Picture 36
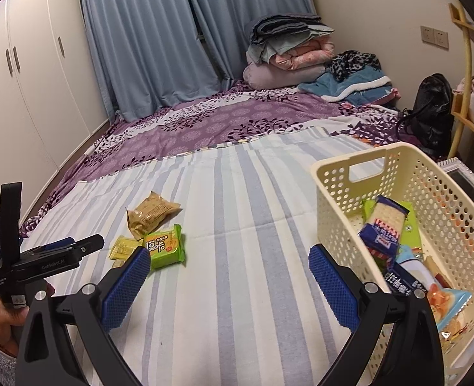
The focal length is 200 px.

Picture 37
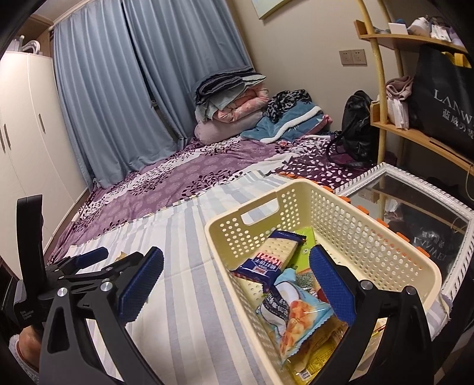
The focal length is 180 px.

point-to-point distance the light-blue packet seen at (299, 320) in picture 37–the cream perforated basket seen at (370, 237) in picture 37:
0.145 m
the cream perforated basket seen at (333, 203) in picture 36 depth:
0.166 m
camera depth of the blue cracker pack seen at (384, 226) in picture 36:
0.162 m
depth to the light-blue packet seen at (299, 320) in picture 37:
0.127 m
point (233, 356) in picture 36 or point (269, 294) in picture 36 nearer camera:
point (233, 356) in picture 36
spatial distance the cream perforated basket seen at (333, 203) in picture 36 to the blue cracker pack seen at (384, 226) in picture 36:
0.069 m
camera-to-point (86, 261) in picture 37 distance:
0.174 m
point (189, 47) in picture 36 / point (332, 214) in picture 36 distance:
1.503 m
